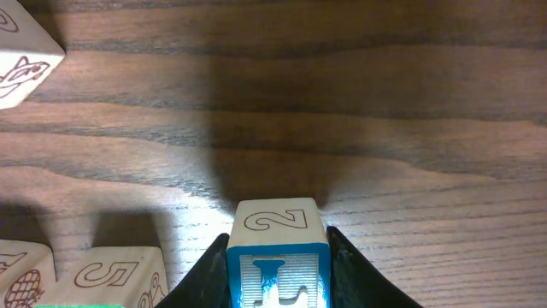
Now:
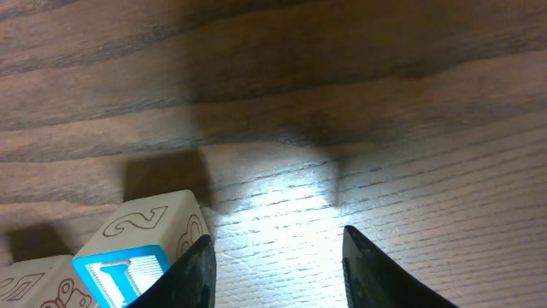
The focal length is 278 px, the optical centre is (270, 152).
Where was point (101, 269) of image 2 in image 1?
[254, 262]
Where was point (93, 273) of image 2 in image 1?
[243, 265]
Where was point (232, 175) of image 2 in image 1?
[358, 187]
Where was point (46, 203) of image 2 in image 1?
[157, 187]
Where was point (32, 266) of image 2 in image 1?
[118, 253]
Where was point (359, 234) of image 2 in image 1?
on the gripper
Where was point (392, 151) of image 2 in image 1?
[508, 186]
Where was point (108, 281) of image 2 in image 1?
[256, 276]
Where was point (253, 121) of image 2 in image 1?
[395, 138]
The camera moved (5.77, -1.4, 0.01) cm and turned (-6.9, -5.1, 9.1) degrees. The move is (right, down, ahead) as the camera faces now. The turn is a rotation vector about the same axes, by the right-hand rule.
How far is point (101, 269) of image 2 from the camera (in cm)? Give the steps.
In image 1: (254, 262)
Lens distortion: small
Corrected for the turn = (254, 262) rotated by (6.9, 5.1, -9.1) degrees = (293, 224)
Shift in x = 293 − 101 = 192 px
Pixels from centre = 293 − 270 = 23 px
Depth = (focal length × move right − pixels from centre × move ahead) / shift = (278 × 5.77 − 23 × 0.01) / 192 = (1604.06 − 0.23) / 192 = 1603.83 / 192 = 8.4 cm
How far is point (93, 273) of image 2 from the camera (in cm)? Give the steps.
In image 1: (243, 265)
Lens distortion: small
Corrected for the turn = (243, 265) rotated by (6.9, 5.1, -9.1) degrees = (283, 228)
Shift in x = 283 − 93 = 190 px
Pixels from centre = 283 − 270 = 13 px
Depth = (focal length × move right − pixels from centre × move ahead) / shift = (278 × 5.77 − 13 × 0.01) / 190 = (1604.06 − 0.13) / 190 = 1603.93 / 190 = 8.4 cm
